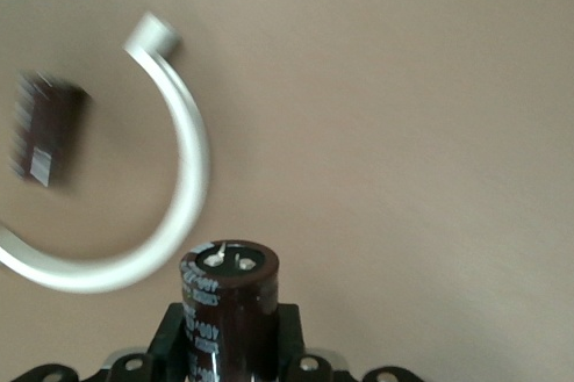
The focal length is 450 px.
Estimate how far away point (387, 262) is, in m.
0.285
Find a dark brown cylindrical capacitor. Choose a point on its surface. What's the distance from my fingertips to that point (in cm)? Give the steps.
Where the fingertips would meet: pixel (232, 345), depth ≈ 16.4 cm
Dark brown cylindrical capacitor: pixel (229, 275), depth ≈ 12.6 cm
Forward = object depth − fingertip depth = 12.6 − 16.4 = -3.8 cm
Right of the fingertips ≈ 0.2 cm
Down from the fingertips ≈ -3.4 cm
Total distance = √(forward² + right² + down²) = √((-3.8)² + 0.2² + (-3.4)²) = 5.1 cm
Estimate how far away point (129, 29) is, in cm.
27.4
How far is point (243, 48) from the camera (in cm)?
27.0
